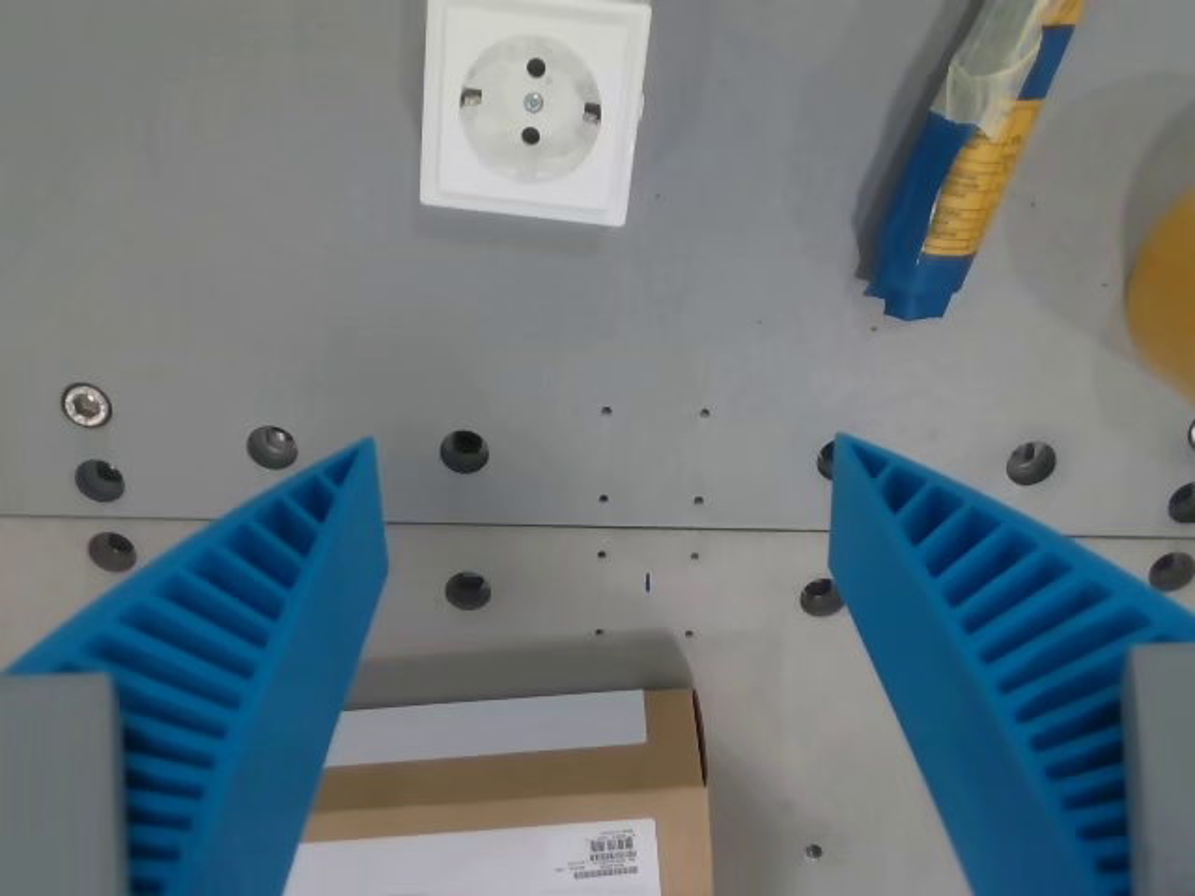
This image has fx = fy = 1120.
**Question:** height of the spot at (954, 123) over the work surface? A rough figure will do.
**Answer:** Around 1 inch

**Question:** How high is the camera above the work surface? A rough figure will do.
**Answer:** Around 15 inches

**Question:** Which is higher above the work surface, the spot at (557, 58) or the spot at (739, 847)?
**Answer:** The spot at (557, 58)

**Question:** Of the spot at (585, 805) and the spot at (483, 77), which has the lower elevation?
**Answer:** The spot at (483, 77)

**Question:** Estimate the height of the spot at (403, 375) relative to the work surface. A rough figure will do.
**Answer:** Around 0 inches

